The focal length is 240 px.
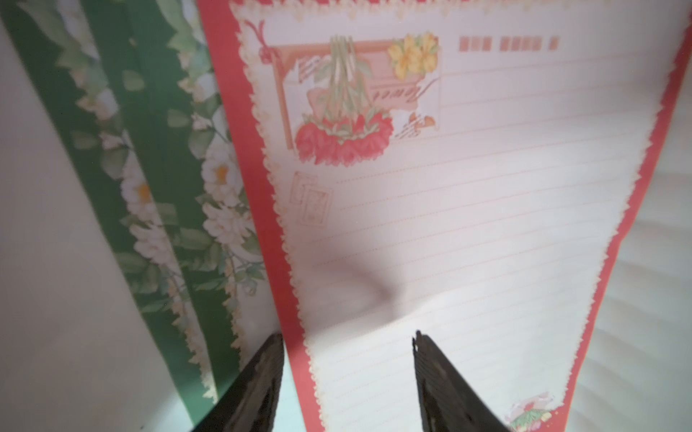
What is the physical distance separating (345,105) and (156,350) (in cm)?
10.1

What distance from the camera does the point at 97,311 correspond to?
7.6cm

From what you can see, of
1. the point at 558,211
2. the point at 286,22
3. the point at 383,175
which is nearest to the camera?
the point at 286,22

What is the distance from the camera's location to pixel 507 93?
0.087 meters

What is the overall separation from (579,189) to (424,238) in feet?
0.254

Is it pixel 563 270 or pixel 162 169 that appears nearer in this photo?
pixel 162 169

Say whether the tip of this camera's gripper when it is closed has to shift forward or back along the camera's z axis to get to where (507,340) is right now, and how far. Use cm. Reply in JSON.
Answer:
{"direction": "forward", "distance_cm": 3.4}

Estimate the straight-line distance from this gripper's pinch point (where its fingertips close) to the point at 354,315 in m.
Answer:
0.012

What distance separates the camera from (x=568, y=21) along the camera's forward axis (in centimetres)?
8.5

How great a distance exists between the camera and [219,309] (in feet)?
0.281

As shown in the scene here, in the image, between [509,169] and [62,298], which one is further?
[509,169]

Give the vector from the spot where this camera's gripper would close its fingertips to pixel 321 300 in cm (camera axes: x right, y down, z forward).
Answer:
(-1.0, -1.8, 0.1)

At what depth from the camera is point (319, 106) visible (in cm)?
7.4

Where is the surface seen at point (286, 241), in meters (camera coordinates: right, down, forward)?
(-0.021, 0.009, 0.085)

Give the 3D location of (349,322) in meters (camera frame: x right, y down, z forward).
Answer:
(0.001, 0.044, 0.103)

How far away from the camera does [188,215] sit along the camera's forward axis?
0.075 m

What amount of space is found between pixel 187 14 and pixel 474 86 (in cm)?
8.7

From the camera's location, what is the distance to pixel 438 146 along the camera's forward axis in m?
0.087

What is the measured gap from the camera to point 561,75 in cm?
9.1

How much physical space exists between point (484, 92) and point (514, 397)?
0.554ft

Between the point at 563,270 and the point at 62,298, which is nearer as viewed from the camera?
the point at 62,298

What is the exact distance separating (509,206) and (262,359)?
0.110 metres

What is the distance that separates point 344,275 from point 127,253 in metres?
0.070

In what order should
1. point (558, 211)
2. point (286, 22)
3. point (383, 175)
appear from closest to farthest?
point (286, 22), point (383, 175), point (558, 211)

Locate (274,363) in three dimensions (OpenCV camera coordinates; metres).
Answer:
(-0.025, 0.049, 0.083)

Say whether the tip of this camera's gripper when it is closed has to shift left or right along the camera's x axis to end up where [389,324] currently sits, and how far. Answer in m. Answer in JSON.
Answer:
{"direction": "right", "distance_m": 0.019}

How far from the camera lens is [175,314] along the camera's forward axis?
8.2cm
